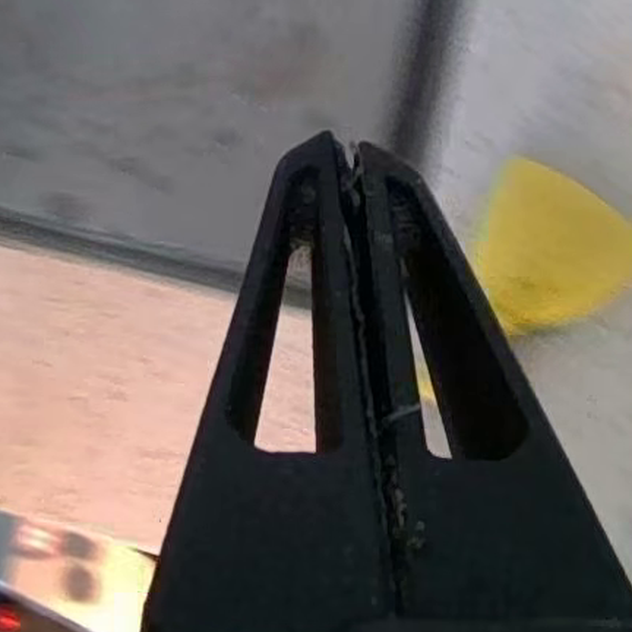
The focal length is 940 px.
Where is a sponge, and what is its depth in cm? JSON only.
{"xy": [555, 243], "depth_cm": 34.5}
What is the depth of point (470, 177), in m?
0.368
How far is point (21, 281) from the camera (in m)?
0.380
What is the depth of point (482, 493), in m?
0.077
